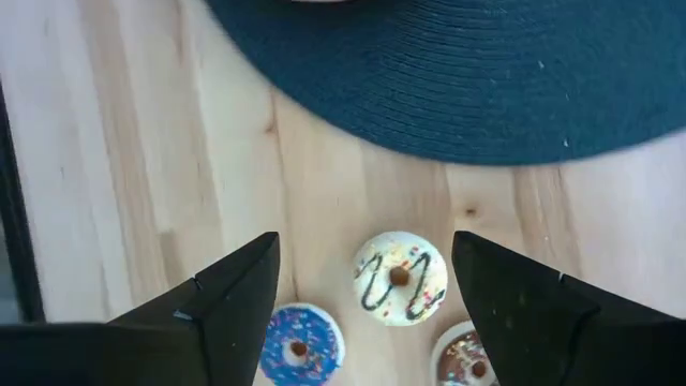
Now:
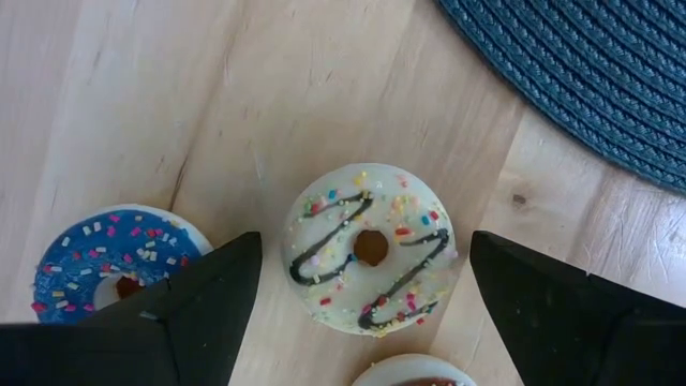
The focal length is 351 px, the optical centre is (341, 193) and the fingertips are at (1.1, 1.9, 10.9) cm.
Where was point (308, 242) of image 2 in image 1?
[363, 289]
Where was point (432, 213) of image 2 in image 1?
[414, 248]
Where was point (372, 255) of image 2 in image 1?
[401, 280]
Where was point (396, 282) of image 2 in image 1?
[415, 289]
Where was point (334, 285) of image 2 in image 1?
[387, 303]
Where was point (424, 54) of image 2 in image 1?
[379, 164]
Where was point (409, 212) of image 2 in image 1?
[403, 253]
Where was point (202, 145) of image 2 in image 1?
[297, 262]
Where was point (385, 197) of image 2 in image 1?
[387, 251]
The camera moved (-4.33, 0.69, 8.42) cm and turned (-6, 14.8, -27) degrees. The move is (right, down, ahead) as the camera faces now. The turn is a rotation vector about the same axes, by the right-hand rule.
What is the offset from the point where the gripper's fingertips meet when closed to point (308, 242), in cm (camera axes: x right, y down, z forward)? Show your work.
Match in image 1: (363, 289)
Lens distortion: small
Without the rotation = (363, 289) rotated by (6, -14.8, 27) degrees = (237, 232)
Shift in x = 237 - 308 = -71 px
Pixels from centre = 237 - 341 = -104 px
Depth = (focal length * move right - pixels from centre * move ahead) / shift = (351 * (-4.33) - (-104) * 8.42) / (-71) = (-1519.83 - (-875.68)) / (-71) = -644.15 / (-71) = 9.1 cm
Right of the camera = (x - centre x) * depth / focal length = (308 - 341) * 9.1 / 351 = -0.9 cm
Down from the camera = (y - centre y) * depth / focal length = (242 - 193) * 9.1 / 351 = 1.3 cm
From the fingertips = (right, down, depth) - fingertips = (-0.9, 1.3, 9.1) - (1.1, 1.9, 10.9) = (-2.0, -0.6, -1.8) cm
Between the fingers? maybe
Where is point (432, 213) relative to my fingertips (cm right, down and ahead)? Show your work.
Match in image 1: (414, 248)
Lens distortion: small
Without the rotation = (414, 248) rotated by (6, -14.8, 27) degrees = (302, 217)
Shift in x = 302 - 432 = -130 px
Pixels from centre = 302 - 341 = -39 px
Depth = (focal length * move right - pixels from centre * move ahead) / shift = (351 * (-4.33) - (-39) * 8.42) / (-130) = (-1519.83 - (-328.38)) / (-130) = -1191.45 / (-130) = 9.2 cm
Right of the camera = (x - centre x) * depth / focal length = (432 - 341) * 9.2 / 351 = 2.4 cm
Down from the camera = (y - centre y) * depth / focal length = (213 - 193) * 9.2 / 351 = 0.5 cm
From the fingertips = (right, down, depth) - fingertips = (2.4, 0.5, 9.2) - (1.1, 1.9, 10.9) = (1.3, -1.4, -1.7) cm
Between the fingers? no
